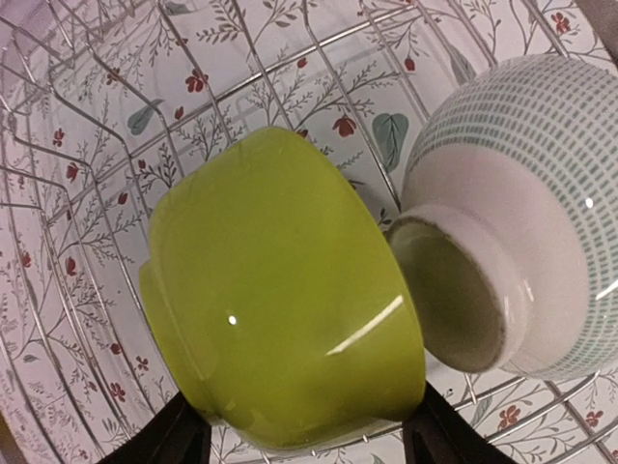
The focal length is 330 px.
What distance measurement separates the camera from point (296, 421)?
2.61 inches

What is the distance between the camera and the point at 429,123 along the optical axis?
94 millimetres

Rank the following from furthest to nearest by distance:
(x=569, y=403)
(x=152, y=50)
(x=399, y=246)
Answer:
(x=152, y=50), (x=569, y=403), (x=399, y=246)

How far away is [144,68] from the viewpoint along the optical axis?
0.646 feet

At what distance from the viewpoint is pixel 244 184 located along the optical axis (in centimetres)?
7.5

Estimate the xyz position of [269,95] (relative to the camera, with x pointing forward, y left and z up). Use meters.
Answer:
(0.179, 0.021, 0.076)

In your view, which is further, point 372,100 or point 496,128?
point 372,100

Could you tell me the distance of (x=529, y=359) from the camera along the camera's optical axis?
6.8 cm

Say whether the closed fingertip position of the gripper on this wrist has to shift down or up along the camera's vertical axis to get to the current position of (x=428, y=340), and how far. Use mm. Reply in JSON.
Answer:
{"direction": "up", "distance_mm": 18}

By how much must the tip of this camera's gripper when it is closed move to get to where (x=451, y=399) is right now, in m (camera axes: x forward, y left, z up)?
(0.067, -0.084, -0.047)

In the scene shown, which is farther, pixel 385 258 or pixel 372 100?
pixel 372 100

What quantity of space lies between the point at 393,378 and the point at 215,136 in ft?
0.541

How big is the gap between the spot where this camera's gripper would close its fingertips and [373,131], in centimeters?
13.1

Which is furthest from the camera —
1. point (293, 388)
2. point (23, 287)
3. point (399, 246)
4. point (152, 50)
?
point (23, 287)

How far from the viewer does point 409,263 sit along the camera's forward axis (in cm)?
8.7

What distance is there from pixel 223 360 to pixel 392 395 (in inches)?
1.55

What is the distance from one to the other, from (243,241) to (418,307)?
0.054 m

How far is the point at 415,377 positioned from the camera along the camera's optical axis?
68mm

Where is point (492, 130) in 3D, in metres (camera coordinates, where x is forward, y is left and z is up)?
(0.067, -0.044, 0.023)

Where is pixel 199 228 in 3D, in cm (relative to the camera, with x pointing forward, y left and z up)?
(7.2, 2.4, 0.0)

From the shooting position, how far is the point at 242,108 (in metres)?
0.182

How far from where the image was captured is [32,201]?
22.5cm

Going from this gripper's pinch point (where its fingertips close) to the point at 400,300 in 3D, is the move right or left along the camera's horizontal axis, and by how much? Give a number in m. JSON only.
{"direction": "right", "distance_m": 0.019}

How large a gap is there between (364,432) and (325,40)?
0.624 feet

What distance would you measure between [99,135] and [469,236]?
245 mm

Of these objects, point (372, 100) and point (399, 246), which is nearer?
point (399, 246)

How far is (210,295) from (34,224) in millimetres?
274
